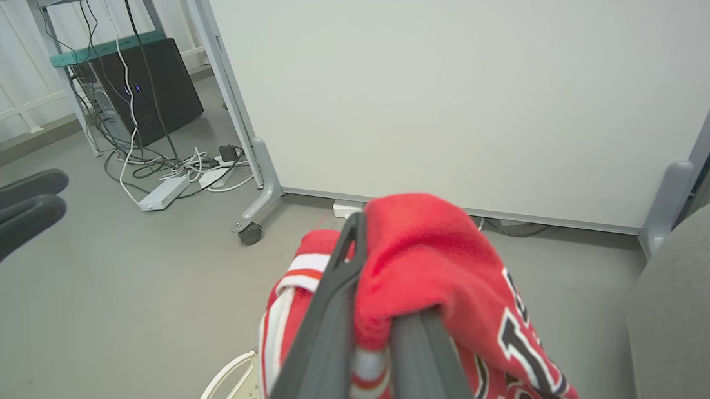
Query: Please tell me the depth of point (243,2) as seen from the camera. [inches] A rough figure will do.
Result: about 27in
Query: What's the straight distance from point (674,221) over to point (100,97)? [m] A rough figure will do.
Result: about 2.22m
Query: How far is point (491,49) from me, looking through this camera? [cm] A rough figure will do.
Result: about 54cm
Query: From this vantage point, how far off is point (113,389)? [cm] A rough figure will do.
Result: about 61cm
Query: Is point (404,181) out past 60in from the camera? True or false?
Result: false
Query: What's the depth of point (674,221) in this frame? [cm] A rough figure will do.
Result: about 56cm
